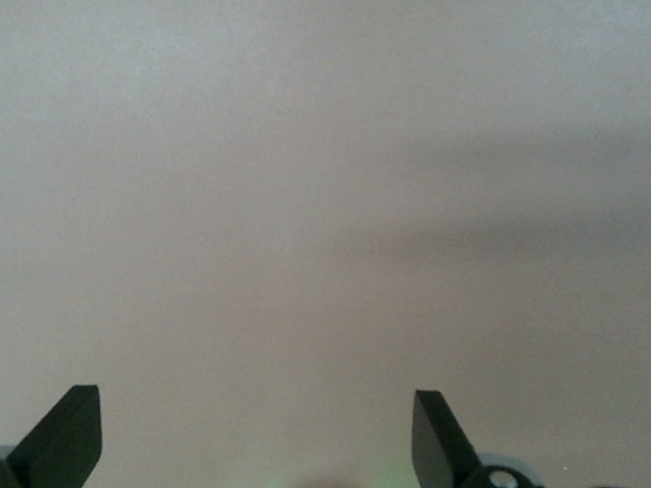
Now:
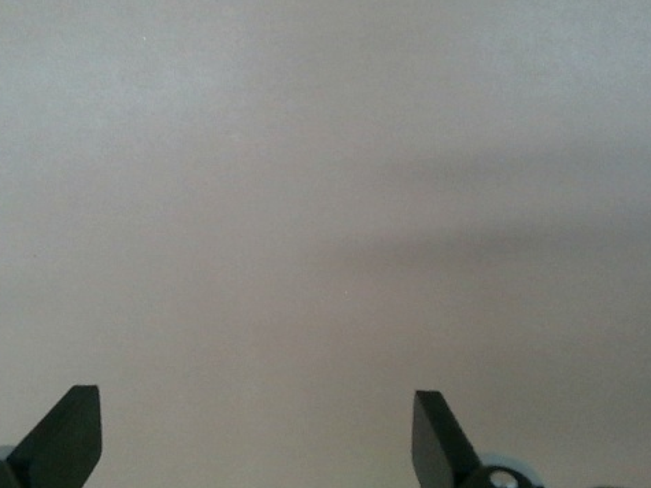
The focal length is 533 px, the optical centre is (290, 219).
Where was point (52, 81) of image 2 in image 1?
[93, 27]
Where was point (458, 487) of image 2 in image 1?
on the gripper
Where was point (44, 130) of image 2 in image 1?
[84, 76]
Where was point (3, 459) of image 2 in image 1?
on the gripper
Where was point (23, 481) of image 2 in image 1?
on the gripper
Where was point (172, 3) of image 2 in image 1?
out of view
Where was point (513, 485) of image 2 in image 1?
on the gripper
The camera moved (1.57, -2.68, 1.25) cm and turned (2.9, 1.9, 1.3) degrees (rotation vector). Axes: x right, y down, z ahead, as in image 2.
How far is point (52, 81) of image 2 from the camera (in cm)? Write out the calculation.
In image 1: (93, 27)
Lens distortion: small
Without the rotation = (93, 27) rotated by (-2.9, -1.9, -1.3) degrees = (72, 59)
Parallax in y = 59 - 81 = -22 px
Pixels from centre = 59 - 219 = -160 px
Depth = (focal length * move down - pixels from centre * move ahead) / parallax = (533 * (-2.68) - (-160) * 1.25) / (-22) = (-1428.44 - (-200)) / (-22) = -1228.44 / (-22) = 55.8 cm
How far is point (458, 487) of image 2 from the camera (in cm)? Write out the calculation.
In image 1: it moves with the camera, so can't triangulate
Estimated depth ≈ 11.3 cm
